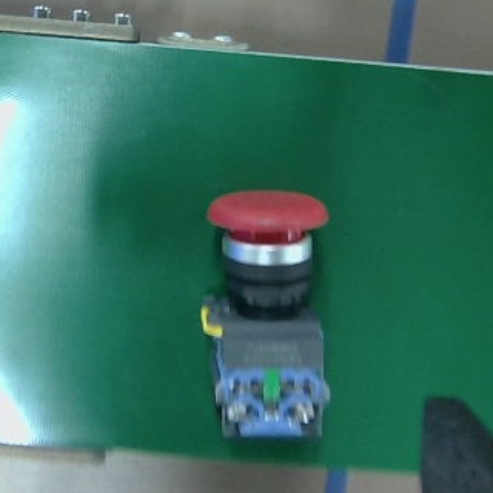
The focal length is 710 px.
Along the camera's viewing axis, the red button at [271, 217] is 0.24m out.
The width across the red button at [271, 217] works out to 0.02m.
